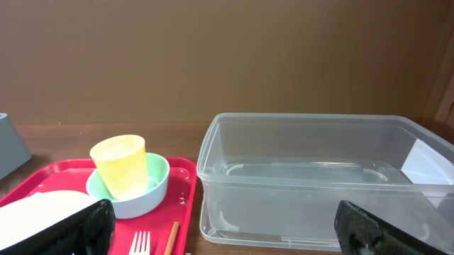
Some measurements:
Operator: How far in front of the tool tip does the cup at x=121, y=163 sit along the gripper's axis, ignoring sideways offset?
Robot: 19.2 centimeters or so.
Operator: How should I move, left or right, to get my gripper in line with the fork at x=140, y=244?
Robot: Left!
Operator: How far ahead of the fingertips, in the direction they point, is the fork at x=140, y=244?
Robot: The fork at x=140, y=244 is 12.8 centimeters ahead.
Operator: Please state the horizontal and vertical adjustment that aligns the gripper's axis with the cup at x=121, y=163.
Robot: In the end effector's frame, pointing the fingers straight at the cup at x=121, y=163 calls for a shift of 14.2 centimeters to the left and 10.5 centimeters down.
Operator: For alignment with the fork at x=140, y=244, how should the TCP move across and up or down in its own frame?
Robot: It's 10.7 centimeters to the left and 18.3 centimeters down.
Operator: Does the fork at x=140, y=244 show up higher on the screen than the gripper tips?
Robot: No.
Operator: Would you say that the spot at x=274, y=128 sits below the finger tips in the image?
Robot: No.
